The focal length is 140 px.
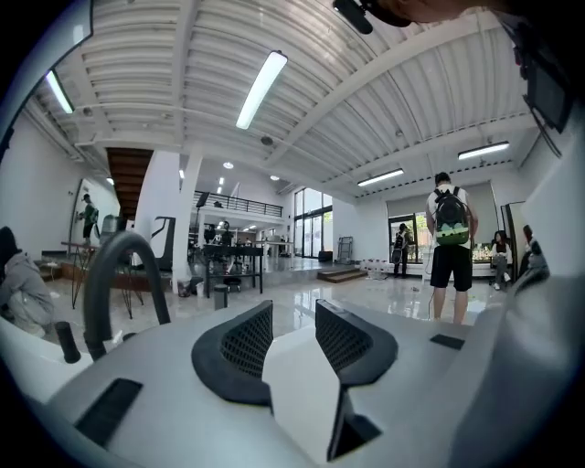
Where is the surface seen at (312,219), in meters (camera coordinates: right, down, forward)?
(0.784, -0.570, 5.907)

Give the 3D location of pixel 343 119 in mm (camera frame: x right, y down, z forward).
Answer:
(812, -1880, 1838)

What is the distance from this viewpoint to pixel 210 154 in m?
2.357

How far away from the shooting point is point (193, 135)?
2055 millimetres

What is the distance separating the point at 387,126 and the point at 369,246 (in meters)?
4.020

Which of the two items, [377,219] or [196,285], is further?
[377,219]

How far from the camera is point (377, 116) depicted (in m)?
1.642

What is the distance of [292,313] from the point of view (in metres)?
1.733

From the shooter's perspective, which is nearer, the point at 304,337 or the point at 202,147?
the point at 304,337

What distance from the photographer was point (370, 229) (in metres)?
4.813

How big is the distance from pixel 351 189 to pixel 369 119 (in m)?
3.034

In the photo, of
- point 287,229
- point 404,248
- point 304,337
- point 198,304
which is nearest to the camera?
point 304,337

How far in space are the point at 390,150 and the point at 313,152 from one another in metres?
1.712

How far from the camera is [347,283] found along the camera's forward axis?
3.281 m

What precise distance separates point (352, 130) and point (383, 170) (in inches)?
70.80

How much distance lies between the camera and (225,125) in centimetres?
197.5

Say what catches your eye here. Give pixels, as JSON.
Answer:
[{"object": "backpack", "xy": [451, 216]}]

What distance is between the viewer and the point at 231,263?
2.403 metres
